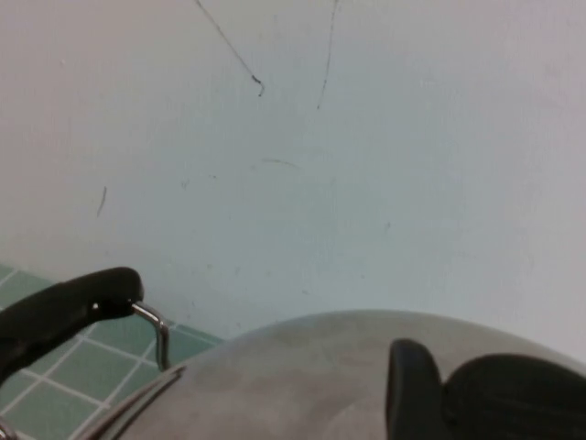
[request] How far away does the spot at <375, 263> sit from the point where this was shot in inches? Digits only.
[reply] 13.1
[request] distance the spot at <129, 147> and the spot at <256, 88>
Use inches. Digits only.
[reply] 3.9
[request] Say which is more distant from the camera: the spot at <256, 88> or the spot at <129, 147>.
[reply] spot at <129, 147>
[request] Estimate the distance between the camera and the spot at <281, 69>. Use inches. Digits only.
[reply] 11.6
